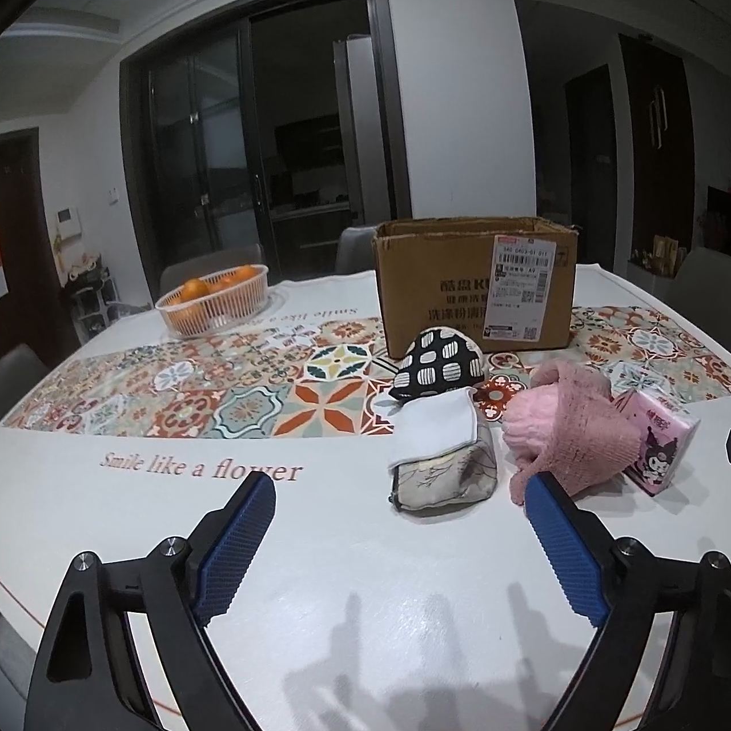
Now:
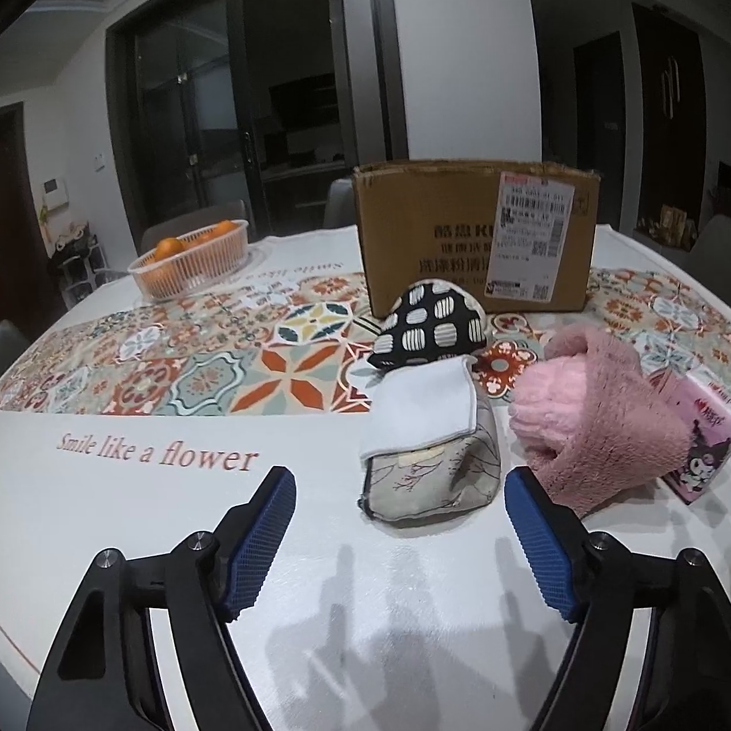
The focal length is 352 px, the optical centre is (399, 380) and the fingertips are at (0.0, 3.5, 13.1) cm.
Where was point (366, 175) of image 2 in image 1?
[385, 239]
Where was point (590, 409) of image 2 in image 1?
[559, 421]
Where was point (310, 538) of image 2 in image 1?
[350, 527]
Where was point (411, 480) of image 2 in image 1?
[429, 479]
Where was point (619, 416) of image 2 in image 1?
[582, 424]
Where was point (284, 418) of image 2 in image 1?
[321, 439]
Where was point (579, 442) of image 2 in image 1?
[552, 445]
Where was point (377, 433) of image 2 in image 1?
[400, 447]
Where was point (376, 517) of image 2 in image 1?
[403, 508]
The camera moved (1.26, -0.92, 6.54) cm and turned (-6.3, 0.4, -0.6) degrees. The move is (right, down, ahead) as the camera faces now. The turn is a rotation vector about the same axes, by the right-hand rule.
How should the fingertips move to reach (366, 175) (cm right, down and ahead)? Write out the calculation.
Same point in image 1: (385, 239)
Lens distortion: too large to triangulate
Depth by eye ≈ 26.4 cm
Right of the camera ≈ -2.8 cm
Down from the camera ≈ -17.5 cm
From the fingertips = (right, down, depth) - fingertips = (-2.8, -17.5, 26.4) - (0.0, 3.5, 13.1) = (-2.8, -21.0, 13.3) cm
Would closing now pinch that exact spot? no
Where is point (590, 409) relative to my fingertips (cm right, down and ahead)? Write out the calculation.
Same point in image 1: (559, 421)
Lens distortion: too large to triangulate
Depth by eye ≈ 14.8 cm
Right of the camera ≈ 9.0 cm
Down from the camera ≈ 1.4 cm
From the fingertips = (right, down, depth) - fingertips = (9.0, 1.4, 14.8) - (0.0, 3.5, 13.1) = (9.0, -2.1, 1.7) cm
Would closing now pinch that exact spot? no
